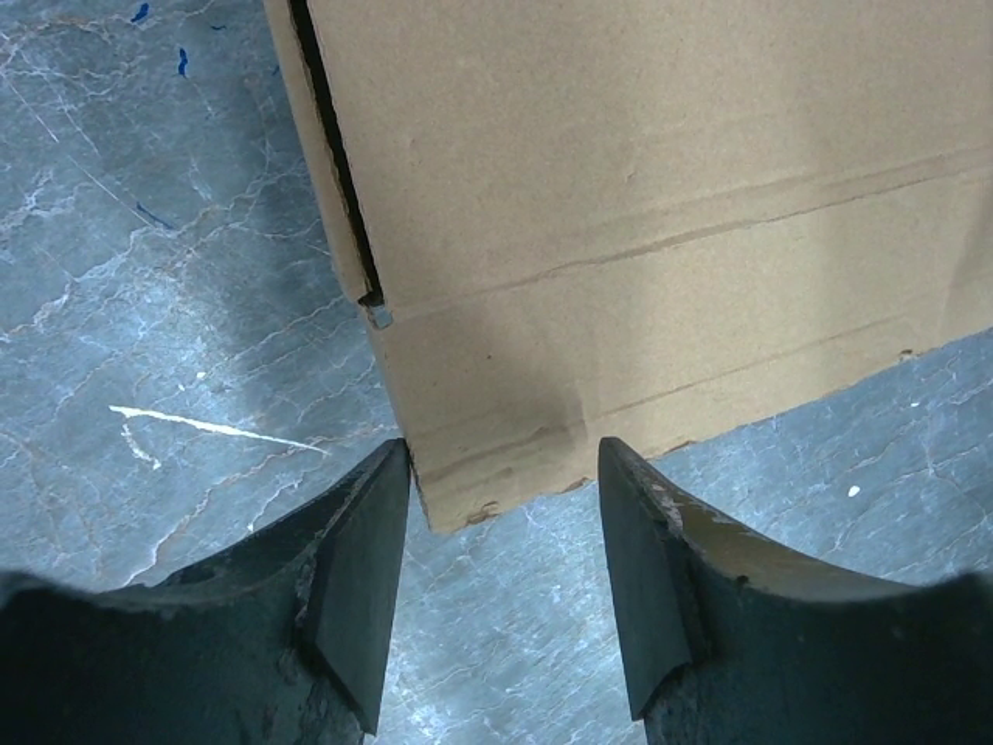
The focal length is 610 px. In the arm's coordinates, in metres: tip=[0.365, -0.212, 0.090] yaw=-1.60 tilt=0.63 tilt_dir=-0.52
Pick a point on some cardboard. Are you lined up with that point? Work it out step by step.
Cardboard: at (657, 221)
Spot straight below the gripper: (496, 449)
Error right in the picture ≈ 0.037 m
Error up in the picture ≈ 0.054 m
Picture right, in the arm's axes = (cos(yaw), sin(yaw)) = (cos(-1.60), sin(-1.60)) = (-0.029, -1.000)
Picture up, in the arm's axes = (-sin(yaw), cos(yaw)) = (1.000, -0.029)
Move = error right × picture right + error up × picture up = 0.037 × (-0.029, -1.000) + 0.054 × (1.000, -0.029) = (0.053, -0.039) m
Goal = tip + move = (0.365, -0.212) + (0.053, -0.039) = (0.418, -0.251) m
Distance to move = √(0.053² + (-0.039)²) = 0.066 m
Lined up (within 0.02 m)? 0.066 ≥ 0.02, so no
